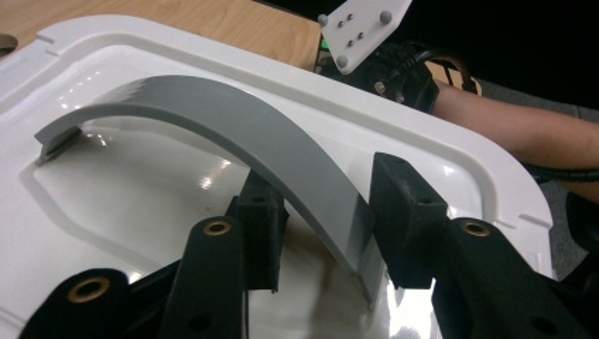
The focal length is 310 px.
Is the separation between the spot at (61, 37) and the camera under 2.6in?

no

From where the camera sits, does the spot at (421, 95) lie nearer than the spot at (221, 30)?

yes

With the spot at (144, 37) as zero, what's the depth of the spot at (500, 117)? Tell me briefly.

Around 3.7in, I think.

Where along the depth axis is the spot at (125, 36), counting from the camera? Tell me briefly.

Its depth is about 6.5in.

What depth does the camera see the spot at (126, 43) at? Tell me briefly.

The camera is 6.6in from the spot at (126, 43).

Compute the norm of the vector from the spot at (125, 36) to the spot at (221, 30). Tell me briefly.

It's about 9.9in.

